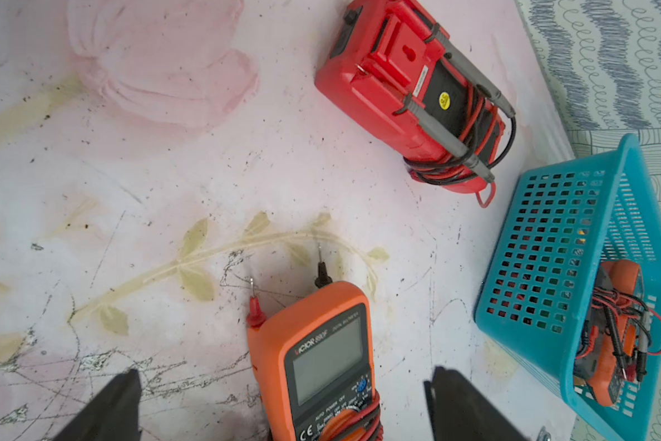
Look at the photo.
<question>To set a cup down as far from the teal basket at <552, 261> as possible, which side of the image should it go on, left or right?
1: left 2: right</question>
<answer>1</answer>
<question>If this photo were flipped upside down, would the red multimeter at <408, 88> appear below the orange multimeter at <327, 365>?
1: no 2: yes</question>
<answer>2</answer>
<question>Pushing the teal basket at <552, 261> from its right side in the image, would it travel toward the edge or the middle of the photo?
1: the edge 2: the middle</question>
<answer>2</answer>
